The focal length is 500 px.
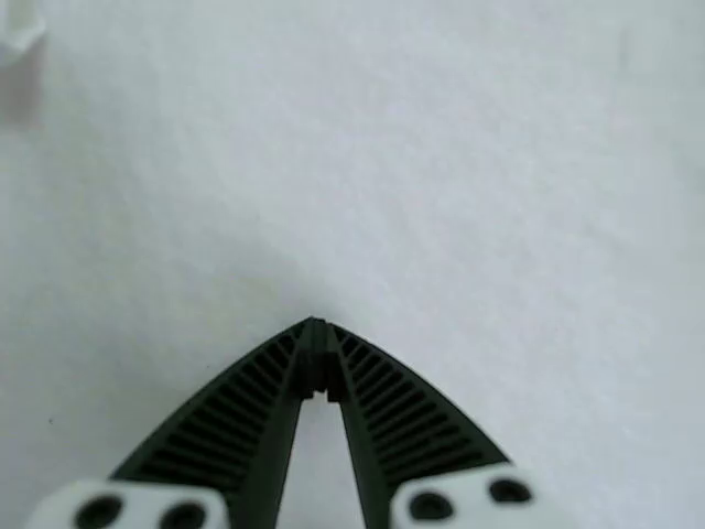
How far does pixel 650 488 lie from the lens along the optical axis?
12.4cm

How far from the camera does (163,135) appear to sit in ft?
0.393

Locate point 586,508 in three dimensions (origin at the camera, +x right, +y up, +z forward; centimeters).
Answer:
(5.9, -6.2, 12.7)

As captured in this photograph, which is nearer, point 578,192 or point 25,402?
point 578,192

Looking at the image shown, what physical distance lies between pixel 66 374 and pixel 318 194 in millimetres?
86

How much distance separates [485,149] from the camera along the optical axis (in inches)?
4.42

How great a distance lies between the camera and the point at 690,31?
10.3 centimetres

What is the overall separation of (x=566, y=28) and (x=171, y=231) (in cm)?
10.2

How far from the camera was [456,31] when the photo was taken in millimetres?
108

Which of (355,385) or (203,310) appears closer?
(355,385)

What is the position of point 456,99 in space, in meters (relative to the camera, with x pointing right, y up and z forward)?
(0.023, 0.037, 0.111)

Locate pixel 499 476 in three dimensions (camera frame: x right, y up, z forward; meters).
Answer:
(0.022, -0.032, 0.075)

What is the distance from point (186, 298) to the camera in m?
0.128

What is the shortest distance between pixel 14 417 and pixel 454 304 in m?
0.127

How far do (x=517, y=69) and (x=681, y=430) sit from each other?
94 mm

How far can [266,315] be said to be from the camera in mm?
126

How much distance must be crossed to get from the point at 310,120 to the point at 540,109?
0.168 feet

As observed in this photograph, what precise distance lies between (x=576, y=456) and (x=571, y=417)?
0.036 feet

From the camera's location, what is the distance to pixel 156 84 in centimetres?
11.8

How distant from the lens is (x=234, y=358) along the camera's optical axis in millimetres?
130
